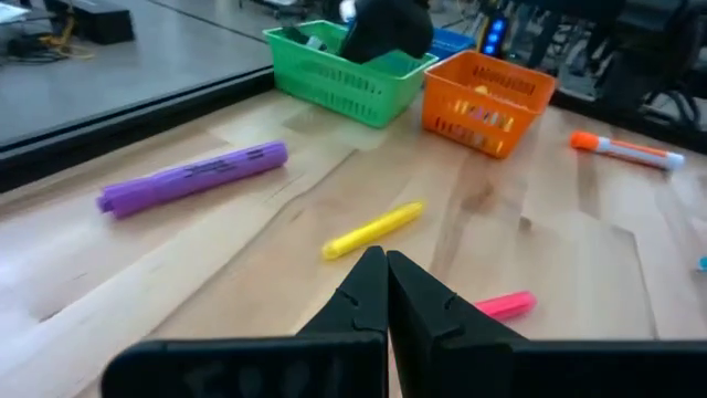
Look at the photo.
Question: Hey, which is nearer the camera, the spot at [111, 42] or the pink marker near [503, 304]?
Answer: the pink marker near [503, 304]

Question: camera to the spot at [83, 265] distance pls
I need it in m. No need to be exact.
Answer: 0.17 metres

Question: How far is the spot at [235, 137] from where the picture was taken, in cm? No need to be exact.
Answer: 29 centimetres

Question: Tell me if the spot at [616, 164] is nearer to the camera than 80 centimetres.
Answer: yes

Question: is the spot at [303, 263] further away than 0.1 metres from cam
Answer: yes

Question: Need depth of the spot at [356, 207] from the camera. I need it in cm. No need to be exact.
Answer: 25 centimetres

